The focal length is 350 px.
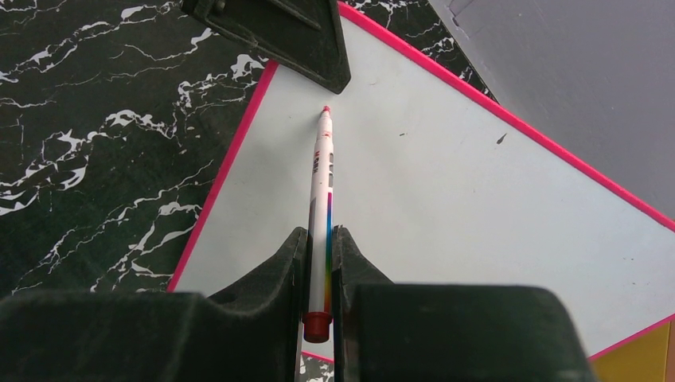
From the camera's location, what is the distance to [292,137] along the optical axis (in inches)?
8.39

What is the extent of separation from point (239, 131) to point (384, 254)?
0.143 m

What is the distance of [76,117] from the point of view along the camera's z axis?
13.35 inches

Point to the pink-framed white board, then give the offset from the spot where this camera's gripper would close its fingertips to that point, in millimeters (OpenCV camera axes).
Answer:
(446, 184), offset (80, -25, 82)

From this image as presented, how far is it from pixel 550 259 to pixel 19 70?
50.9cm

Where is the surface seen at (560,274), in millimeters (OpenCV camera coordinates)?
(186, 67, 286)

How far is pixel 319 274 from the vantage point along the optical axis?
12.3 cm

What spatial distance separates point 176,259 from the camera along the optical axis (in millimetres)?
351

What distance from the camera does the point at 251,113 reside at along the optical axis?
0.203m

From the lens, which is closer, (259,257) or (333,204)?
(333,204)

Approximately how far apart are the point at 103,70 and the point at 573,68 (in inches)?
24.36

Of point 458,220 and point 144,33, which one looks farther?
point 144,33

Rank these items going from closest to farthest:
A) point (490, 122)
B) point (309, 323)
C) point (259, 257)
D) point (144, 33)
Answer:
point (309, 323)
point (490, 122)
point (259, 257)
point (144, 33)

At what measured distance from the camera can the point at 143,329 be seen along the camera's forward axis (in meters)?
0.031

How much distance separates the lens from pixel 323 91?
0.642ft

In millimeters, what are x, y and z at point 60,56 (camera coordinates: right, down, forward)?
(-280, -139, 343)

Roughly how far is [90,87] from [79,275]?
18.9 cm

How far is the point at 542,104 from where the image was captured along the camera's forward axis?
572 millimetres

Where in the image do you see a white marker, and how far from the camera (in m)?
(322,171), 0.161 m
